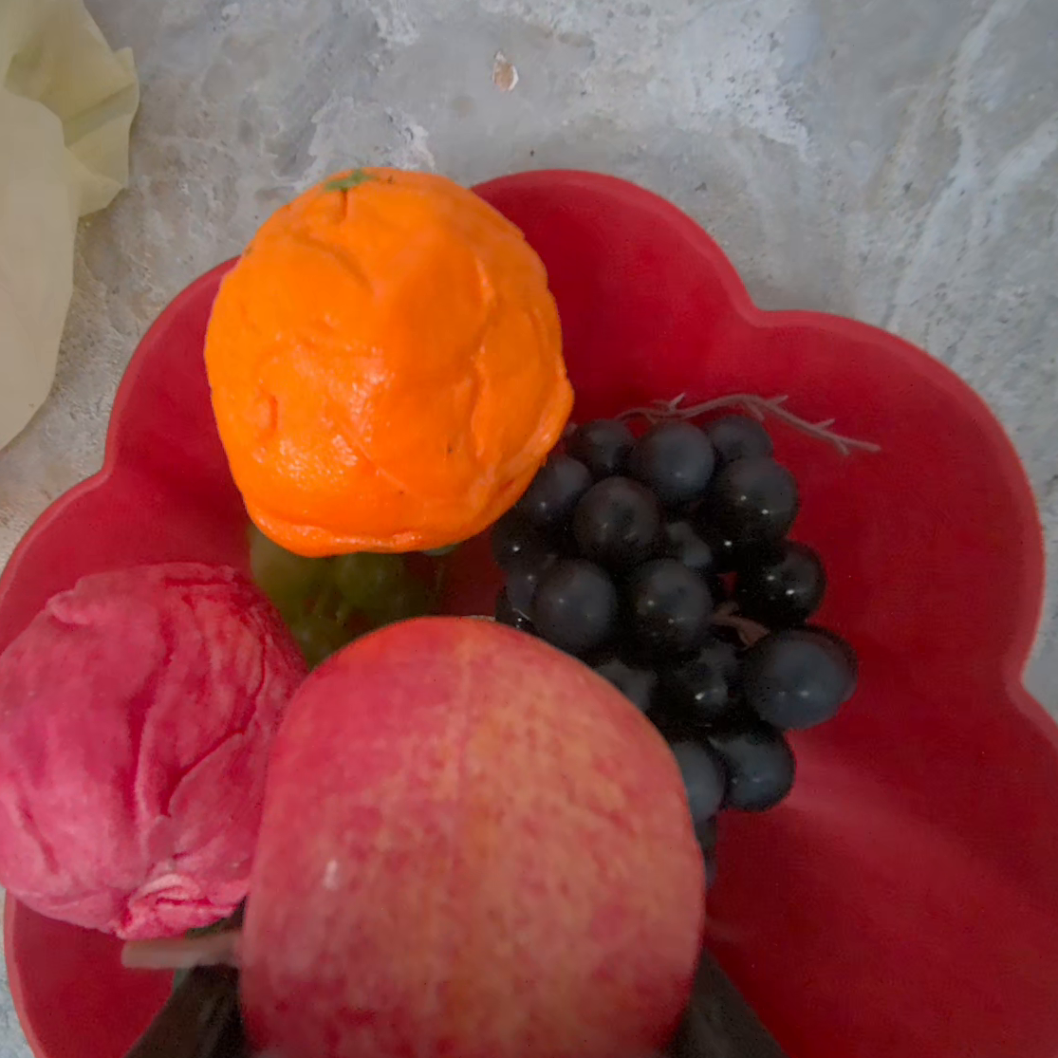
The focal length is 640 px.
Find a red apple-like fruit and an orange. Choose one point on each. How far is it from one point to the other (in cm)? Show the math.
Red apple-like fruit: pixel (473, 925), depth: about 6.7 cm
Orange: pixel (384, 356), depth: about 10.2 cm
Gap in the image plane: about 6.6 cm
Depth gap = 10.2 - 6.7 = 3.5 cm
Distance = sqrt(gap in the image plane^2 + depth gap^2) = sqrt(6.6^2 + 3.5^2) = 7.5 cm
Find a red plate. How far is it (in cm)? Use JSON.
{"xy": [916, 905], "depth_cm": 14.1}
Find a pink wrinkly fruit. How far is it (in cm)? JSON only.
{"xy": [112, 774], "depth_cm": 10.2}
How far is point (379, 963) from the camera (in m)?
0.066
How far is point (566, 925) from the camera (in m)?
0.068
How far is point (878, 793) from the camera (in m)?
0.151
